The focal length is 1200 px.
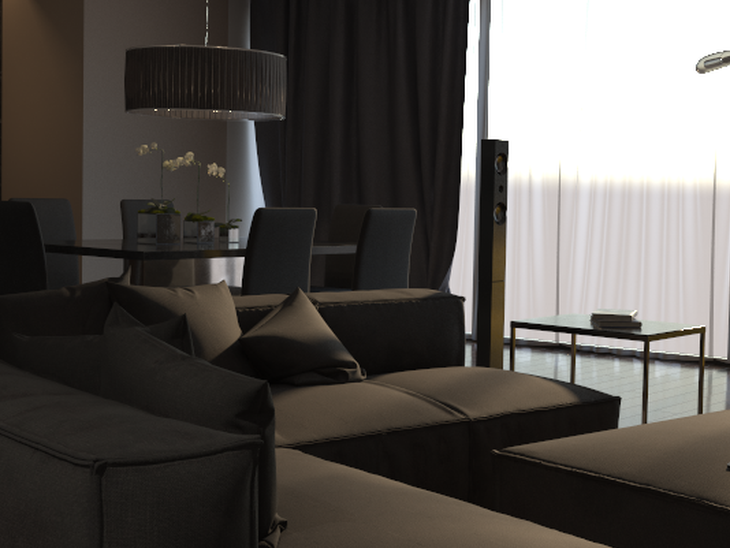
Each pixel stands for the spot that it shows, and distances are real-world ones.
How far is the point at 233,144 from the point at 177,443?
25.2 ft

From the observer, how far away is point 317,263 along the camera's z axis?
8.95m

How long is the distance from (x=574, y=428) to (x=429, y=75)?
498cm

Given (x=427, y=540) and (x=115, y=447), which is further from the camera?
(x=427, y=540)

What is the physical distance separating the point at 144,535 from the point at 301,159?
24.8 ft

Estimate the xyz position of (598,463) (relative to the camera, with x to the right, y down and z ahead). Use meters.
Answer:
(0.57, 0.46, 2.90)

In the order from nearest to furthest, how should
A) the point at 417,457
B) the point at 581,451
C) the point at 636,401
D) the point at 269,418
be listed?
the point at 269,418, the point at 581,451, the point at 417,457, the point at 636,401

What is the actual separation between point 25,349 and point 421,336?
6.73 ft

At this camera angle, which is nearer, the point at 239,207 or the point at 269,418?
the point at 269,418

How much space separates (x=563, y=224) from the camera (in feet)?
26.3

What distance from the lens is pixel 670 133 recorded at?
751 cm

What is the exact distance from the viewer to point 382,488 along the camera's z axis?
256 cm

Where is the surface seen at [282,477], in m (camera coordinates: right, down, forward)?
(-0.18, 0.44, 2.62)

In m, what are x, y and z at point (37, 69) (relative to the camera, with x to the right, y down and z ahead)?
(-2.24, -1.42, 8.51)

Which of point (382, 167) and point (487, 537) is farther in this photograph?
point (382, 167)

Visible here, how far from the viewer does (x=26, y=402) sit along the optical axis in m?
2.04

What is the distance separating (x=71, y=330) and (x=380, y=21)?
5642mm

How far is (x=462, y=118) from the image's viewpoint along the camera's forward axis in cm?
831

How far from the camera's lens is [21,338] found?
2.62m

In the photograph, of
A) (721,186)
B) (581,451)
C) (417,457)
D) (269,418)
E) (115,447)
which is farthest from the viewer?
(721,186)

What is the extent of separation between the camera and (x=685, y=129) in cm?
742

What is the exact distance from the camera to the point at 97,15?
822 cm

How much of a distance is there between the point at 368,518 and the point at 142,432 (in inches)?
25.4
